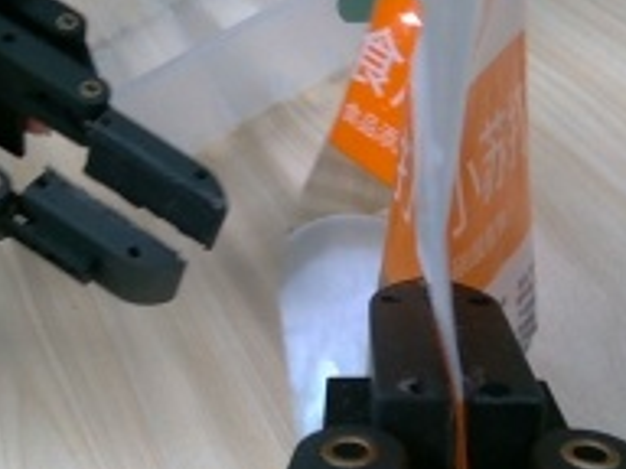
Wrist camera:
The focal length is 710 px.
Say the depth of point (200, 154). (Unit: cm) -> 32.5cm
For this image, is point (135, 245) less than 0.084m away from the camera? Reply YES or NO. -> NO
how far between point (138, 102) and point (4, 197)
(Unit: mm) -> 123mm
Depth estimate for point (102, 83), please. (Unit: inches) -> 7.8in
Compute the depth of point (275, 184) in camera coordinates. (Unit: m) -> 0.300m
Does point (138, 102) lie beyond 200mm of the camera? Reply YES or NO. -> YES
